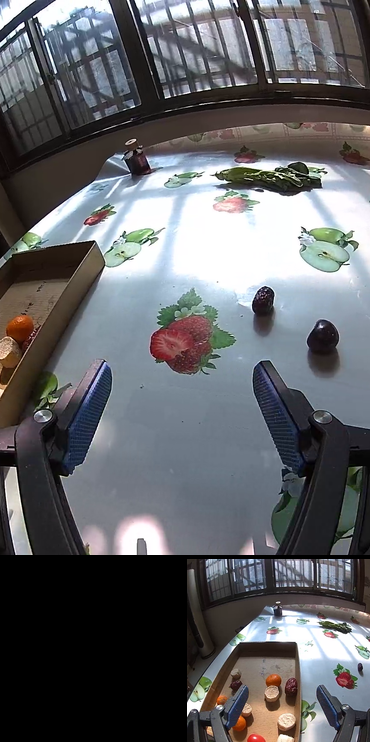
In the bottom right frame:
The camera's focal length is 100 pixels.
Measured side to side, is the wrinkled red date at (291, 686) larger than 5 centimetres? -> no
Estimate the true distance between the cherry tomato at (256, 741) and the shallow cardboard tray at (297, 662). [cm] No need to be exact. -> 20 centimetres
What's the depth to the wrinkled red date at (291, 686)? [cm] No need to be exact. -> 21 centimetres
